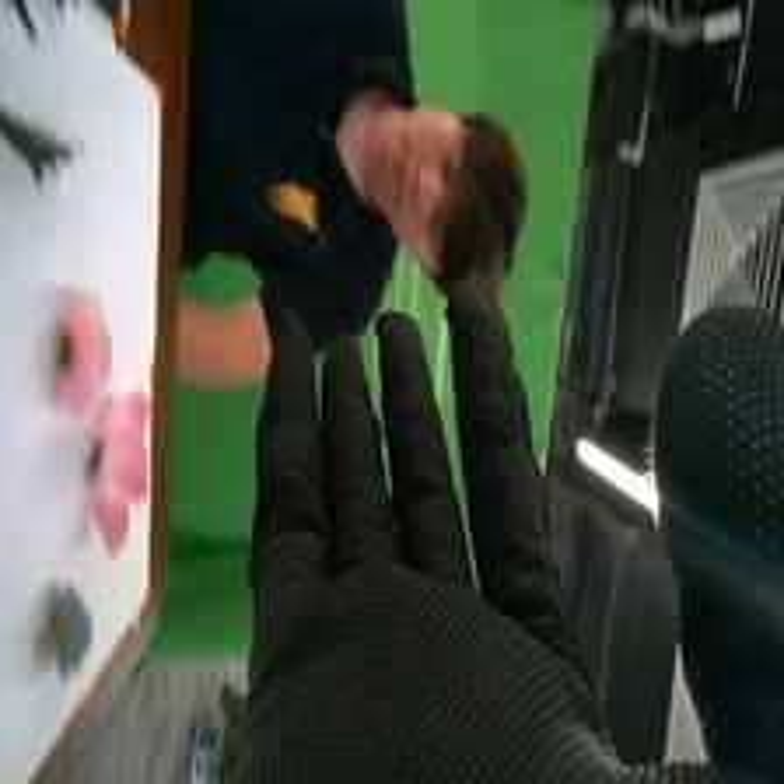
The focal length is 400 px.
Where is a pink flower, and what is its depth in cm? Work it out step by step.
Position in the image: (117, 463)
Edges: (92, 472), (144, 475)
Apparent size = √((144 − 92)² + (475 − 472)²) = 52 px
Actual size ≈ 3.9 cm
Depth = focal length × actual size / apparent size = 400 × 3.9 / 52 = 30.0 cm
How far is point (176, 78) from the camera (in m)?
0.410
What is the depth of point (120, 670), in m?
0.373
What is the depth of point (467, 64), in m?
1.402
